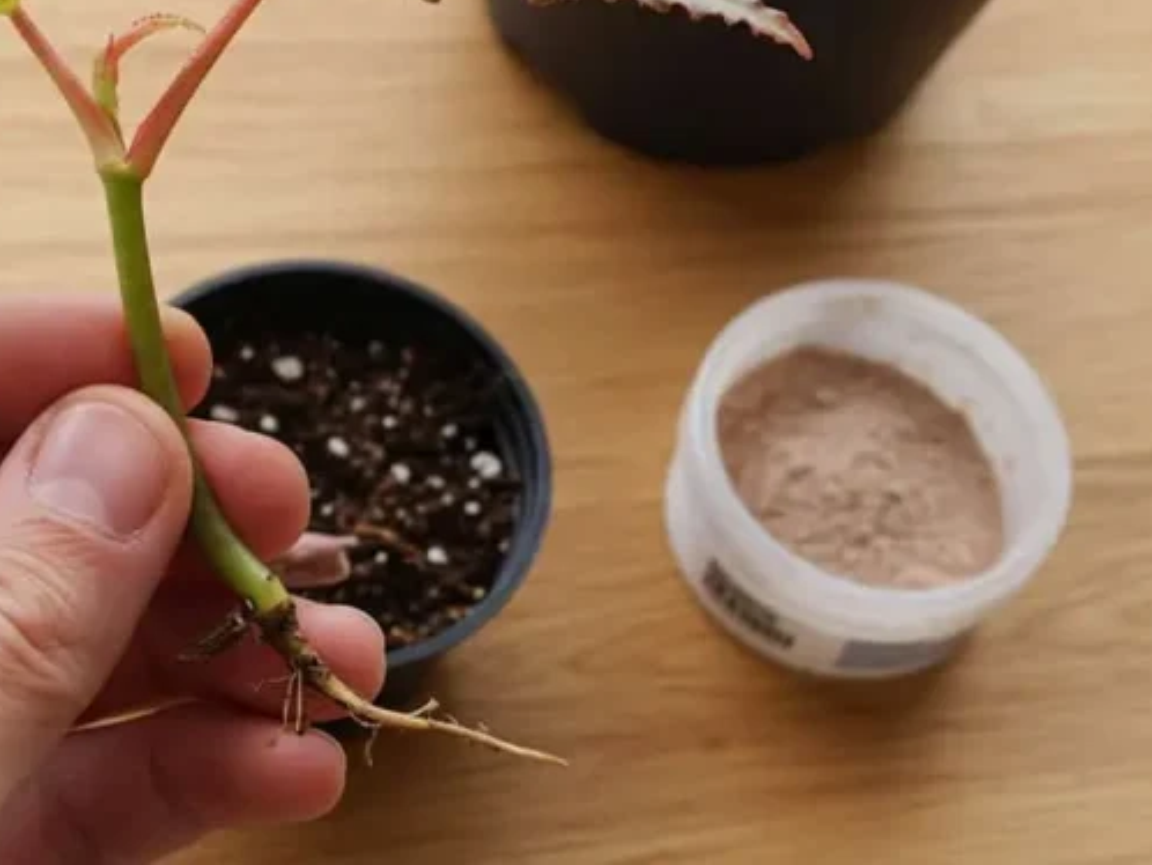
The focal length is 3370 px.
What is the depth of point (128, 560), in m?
0.411
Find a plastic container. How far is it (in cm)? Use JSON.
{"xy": [422, 331], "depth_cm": 50.4}
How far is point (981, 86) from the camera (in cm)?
54.8
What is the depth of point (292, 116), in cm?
54.1
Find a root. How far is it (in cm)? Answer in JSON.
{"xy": [357, 704], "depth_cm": 41.6}
